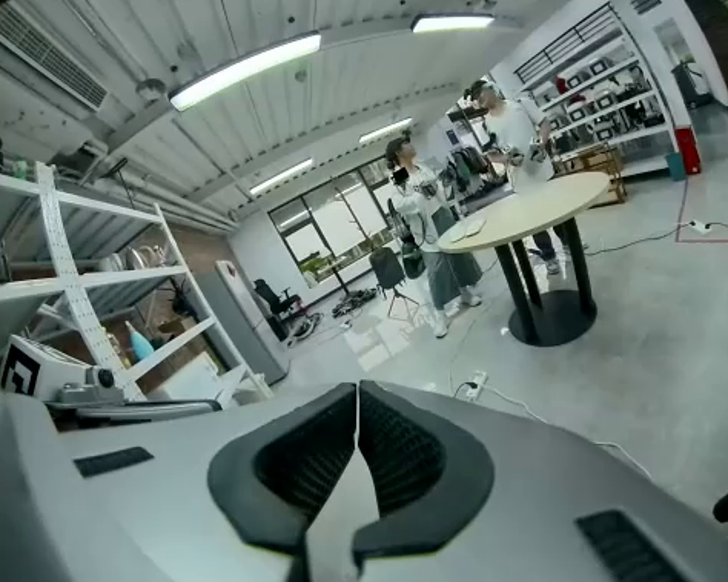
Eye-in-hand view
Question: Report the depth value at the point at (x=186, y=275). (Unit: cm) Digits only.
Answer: 146.9

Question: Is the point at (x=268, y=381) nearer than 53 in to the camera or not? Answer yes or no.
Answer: No

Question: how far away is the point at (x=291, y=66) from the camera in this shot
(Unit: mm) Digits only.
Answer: 1686

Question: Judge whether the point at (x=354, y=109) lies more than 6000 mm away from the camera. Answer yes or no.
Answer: No

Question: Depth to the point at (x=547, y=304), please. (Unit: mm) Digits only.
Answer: 1393

